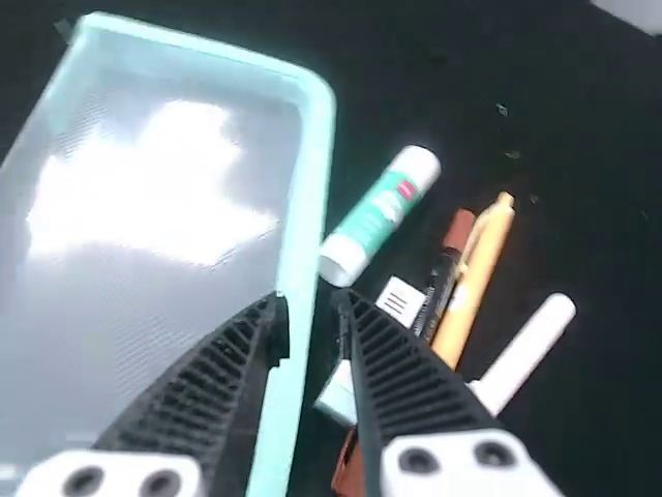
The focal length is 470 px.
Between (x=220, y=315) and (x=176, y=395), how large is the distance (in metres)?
0.095

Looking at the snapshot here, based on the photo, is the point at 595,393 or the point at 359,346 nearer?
the point at 359,346

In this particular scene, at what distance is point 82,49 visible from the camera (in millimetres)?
233

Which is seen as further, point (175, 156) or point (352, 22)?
point (352, 22)

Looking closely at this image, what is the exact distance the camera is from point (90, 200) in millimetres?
203

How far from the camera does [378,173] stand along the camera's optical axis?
0.239 metres

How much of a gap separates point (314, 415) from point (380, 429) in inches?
3.81

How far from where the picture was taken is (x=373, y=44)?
0.290 metres

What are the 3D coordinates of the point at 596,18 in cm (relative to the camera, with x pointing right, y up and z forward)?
(20.2, 16.7, 34.9)

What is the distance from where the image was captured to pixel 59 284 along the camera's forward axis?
183 mm

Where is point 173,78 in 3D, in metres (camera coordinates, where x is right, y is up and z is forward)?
(-0.078, 0.085, 0.244)

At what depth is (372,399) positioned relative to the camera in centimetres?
9.2

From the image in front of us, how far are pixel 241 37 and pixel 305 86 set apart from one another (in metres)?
0.060

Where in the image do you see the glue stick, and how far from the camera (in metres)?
(377, 213), 0.210 metres

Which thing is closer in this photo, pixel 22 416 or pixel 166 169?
pixel 22 416

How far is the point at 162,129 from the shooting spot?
0.745ft

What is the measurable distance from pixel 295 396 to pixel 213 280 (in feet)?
0.199

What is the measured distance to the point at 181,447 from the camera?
8.1 cm
